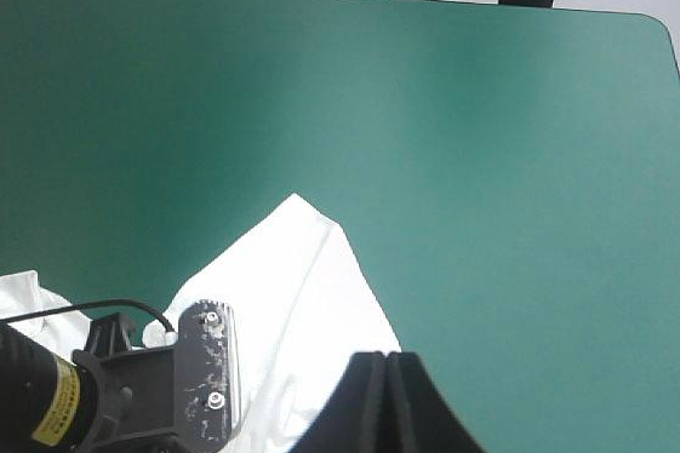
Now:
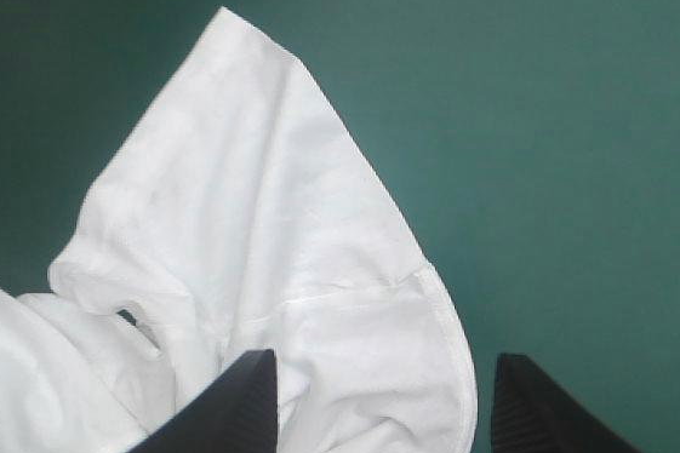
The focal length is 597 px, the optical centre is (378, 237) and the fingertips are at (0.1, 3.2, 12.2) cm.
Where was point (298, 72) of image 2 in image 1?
[336, 231]
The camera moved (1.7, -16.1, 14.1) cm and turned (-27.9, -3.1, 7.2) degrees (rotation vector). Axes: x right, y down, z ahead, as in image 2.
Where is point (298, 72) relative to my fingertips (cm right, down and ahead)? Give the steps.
Same point in image 1: (336, 231)
Lens distortion: small
Without the rotation = (336, 231) rotated by (27.9, 3.1, -7.2) degrees = (345, -81)
Parallax in y = -81 - 72 = -153 px
Pixels from centre = -81 - 237 = -318 px
Depth = (focal length * move down - pixels from centre * move ahead) / parallax = (597 * (-16.1) - (-318) * 14.1) / (-153) = (-9611.7 - (-4483.8)) / (-153) = -5127.9 / (-153) = 33.5 cm
Right of the camera = (x - centre x) * depth / focal length = (298 - 378) * 33.5 / 597 = -4.5 cm
Down from the camera = (y - centre y) * depth / focal length = (72 - 237) * 33.5 / 597 = -9.3 cm
From the fingertips = (right, down, depth) - fingertips = (-4.5, -9.3, 33.5) - (0.1, 3.2, 12.2) = (-4.6, -12.5, 21.3) cm
Would closing now pinch that exact spot? no
